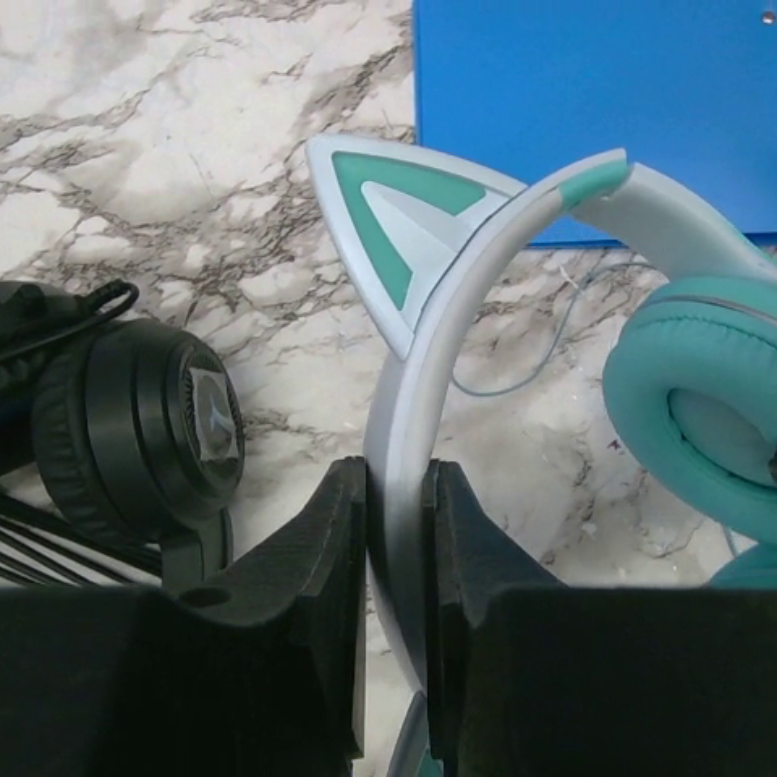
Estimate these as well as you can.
Operator: Need to know: does aligning with the teal headphones at x=753, y=355 require a leftward move of the jaws?
Robot: No.
Operator: From the wrist camera, does the black headphones at x=123, y=411 show up left or right of the gripper? Tell me briefly.
Robot: My answer: left.
Operator: Teleop check — nudging the hand 0.1 metres forward, would it still be short of the cat ear?
Robot: No.
